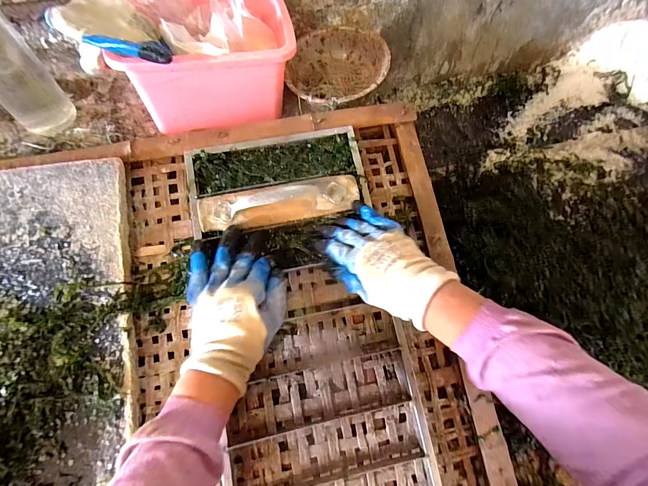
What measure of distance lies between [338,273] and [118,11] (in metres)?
0.482

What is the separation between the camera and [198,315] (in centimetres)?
36.5

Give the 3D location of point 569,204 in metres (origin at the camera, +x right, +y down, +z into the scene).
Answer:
(0.542, -0.084, 0.722)

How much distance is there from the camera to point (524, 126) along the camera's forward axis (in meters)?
0.812

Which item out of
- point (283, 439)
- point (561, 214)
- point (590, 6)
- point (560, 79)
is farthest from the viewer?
point (560, 79)

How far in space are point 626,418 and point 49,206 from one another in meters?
0.643

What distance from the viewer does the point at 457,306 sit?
323mm

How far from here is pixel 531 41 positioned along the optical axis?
822mm

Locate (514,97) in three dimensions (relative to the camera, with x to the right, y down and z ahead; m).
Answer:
(0.502, -0.384, 0.862)

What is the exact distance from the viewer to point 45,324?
0.397 m

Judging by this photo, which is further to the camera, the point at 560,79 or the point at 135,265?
the point at 560,79

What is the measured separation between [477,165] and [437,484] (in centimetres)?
62.0

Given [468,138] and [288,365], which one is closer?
[288,365]

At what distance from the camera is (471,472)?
1.359 feet

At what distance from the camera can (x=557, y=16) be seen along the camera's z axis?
78.0cm

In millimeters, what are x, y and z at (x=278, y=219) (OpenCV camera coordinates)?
(-61, -32, 445)

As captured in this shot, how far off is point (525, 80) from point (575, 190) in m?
0.355

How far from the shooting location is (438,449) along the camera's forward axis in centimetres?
41.6

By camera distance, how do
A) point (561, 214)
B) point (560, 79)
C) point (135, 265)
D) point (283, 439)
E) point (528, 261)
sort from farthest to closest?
point (560, 79), point (561, 214), point (528, 261), point (135, 265), point (283, 439)

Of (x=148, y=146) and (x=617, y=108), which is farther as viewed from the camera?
(x=617, y=108)

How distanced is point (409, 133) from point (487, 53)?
506 mm

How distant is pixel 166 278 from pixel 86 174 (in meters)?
0.182

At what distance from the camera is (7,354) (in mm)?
379
